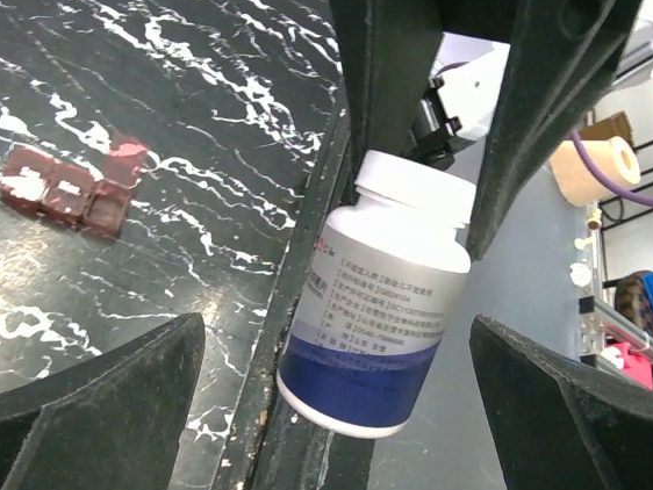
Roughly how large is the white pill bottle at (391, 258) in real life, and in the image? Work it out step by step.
Physical size ≈ 8.6 cm
Opposite edges: (331, 430), (425, 166)
Apparent size = √((425 - 331)² + (430 - 166)²) = 280 px
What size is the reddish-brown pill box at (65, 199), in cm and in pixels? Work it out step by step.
Physical size ≈ 4.4 cm
Opposite edges: (58, 218), (78, 166)
Apparent size = √((78 - 58)² + (218 - 166)²) = 56 px
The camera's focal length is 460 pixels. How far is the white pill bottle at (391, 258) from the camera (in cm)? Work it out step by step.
Depth = focal length · physical size / apparent size = 460 · 8.6 / 280 = 14.1 cm
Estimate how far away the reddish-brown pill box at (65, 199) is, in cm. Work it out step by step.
Depth = focal length · physical size / apparent size = 460 · 4.4 / 56 = 36.1 cm
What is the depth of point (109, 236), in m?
0.378
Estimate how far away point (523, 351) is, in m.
0.110
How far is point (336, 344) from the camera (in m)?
0.138
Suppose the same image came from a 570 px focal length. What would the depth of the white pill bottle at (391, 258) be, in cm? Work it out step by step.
Depth = focal length · physical size / apparent size = 570 · 8.6 / 280 = 17.5 cm
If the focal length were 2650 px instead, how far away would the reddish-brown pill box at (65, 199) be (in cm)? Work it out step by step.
Depth = focal length · physical size / apparent size = 2650 · 4.4 / 56 = 208.2 cm
